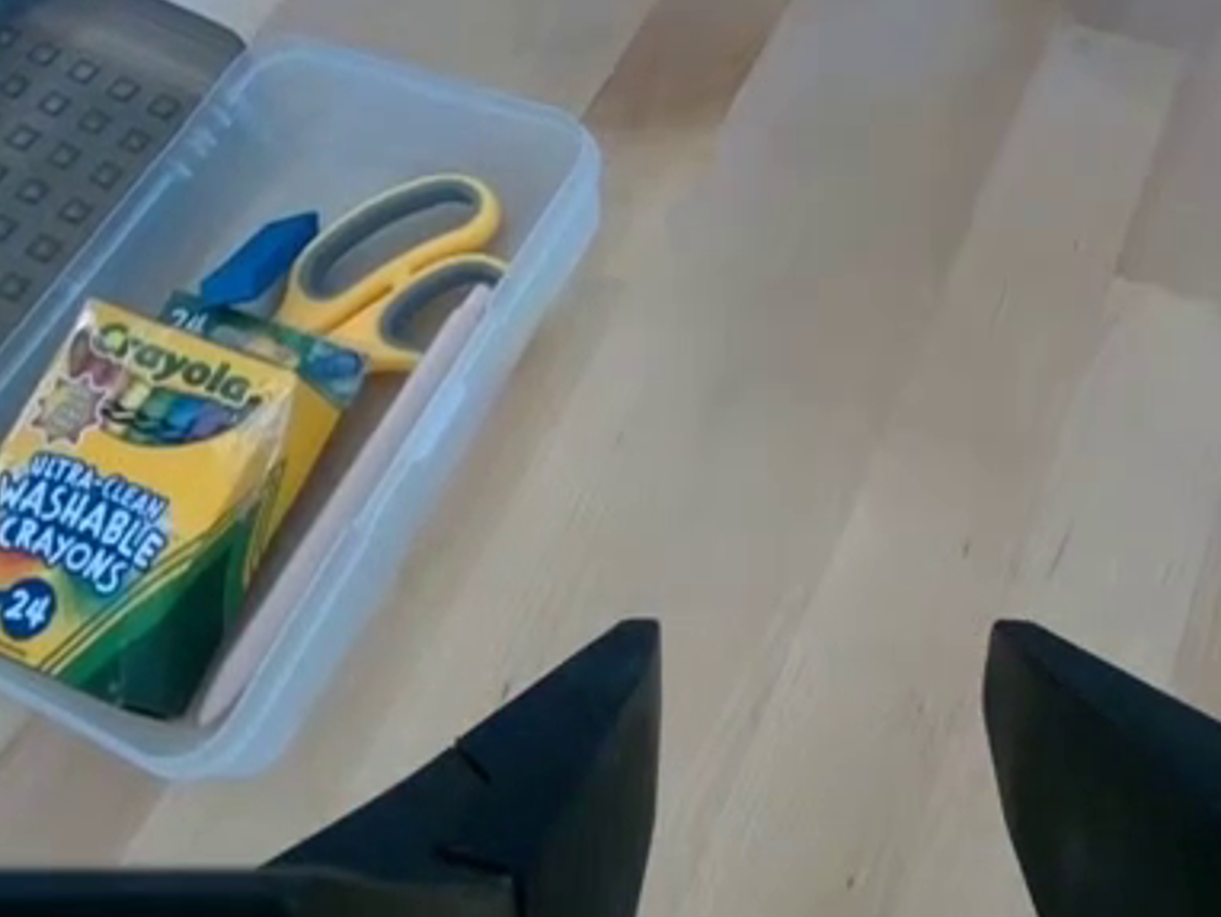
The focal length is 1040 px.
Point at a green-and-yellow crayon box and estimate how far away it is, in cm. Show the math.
Location: (87, 576)
Opposite edges: (40, 669), (212, 341)
Size in the image = √((212 − 40)² + (669 − 341)²) = 370 px
Actual size ≈ 9.7 cm
Depth = focal length × actual size / size in the image = 1040 × 9.7 / 370 = 27.3 cm
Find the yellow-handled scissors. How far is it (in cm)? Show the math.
Location: (356, 308)
Opposite edges: (331, 336), (485, 182)
Size in the image = √((485 − 331)² + (336 − 182)²) = 218 px
Actual size ≈ 7.1 cm
Depth = focal length × actual size / size in the image = 1040 × 7.1 / 218 = 33.9 cm
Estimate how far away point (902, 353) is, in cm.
32.0
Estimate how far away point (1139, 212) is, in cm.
33.5
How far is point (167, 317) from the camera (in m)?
0.323
